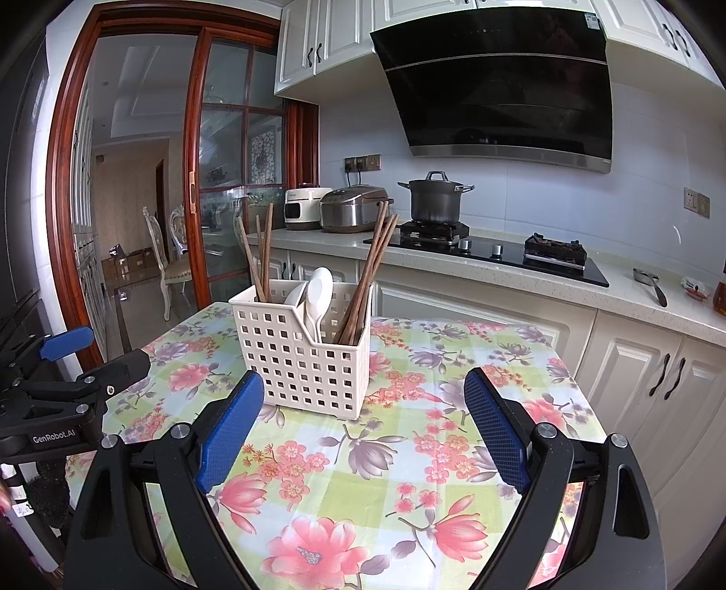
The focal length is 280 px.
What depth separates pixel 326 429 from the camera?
1.004 ft

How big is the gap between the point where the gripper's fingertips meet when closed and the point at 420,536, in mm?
180

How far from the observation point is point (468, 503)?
7.96 inches

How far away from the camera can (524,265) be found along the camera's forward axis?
2.200 feet

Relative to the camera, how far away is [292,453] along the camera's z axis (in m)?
0.27

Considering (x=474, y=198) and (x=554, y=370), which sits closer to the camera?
(x=554, y=370)

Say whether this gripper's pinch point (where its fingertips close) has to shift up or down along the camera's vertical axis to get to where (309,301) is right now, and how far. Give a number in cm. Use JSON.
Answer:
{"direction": "up", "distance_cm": 3.5}

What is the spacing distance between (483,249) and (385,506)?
807 millimetres

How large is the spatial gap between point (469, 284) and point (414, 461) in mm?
555

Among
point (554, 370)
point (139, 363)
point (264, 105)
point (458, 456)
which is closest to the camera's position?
point (139, 363)

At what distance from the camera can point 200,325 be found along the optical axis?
0.56m

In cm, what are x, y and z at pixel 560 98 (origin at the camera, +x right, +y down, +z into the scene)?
(69.1, -71.3, 60.6)

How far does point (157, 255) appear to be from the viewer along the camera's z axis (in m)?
2.04

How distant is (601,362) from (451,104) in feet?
3.46

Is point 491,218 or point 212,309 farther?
point 491,218

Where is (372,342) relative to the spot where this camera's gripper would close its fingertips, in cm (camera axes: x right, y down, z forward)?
(1.2, 4.0, 37.8)

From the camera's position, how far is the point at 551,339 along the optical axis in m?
0.61

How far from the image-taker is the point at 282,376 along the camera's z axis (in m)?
0.31

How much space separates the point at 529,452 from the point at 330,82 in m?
1.64

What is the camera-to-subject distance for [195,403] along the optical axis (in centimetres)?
32.6

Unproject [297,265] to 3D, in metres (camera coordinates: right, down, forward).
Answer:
(-0.282, -0.147, 1.153)

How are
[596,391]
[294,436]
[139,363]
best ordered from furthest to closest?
1. [596,391]
2. [294,436]
3. [139,363]

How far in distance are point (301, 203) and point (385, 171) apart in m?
0.48

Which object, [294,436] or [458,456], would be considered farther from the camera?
[294,436]

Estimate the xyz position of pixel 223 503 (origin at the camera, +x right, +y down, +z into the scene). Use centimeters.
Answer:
(-13.8, 19.8, 19.2)

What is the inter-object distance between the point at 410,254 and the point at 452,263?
12.9 cm

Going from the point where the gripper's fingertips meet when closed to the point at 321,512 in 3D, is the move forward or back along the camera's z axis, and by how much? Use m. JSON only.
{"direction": "forward", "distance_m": 0.071}
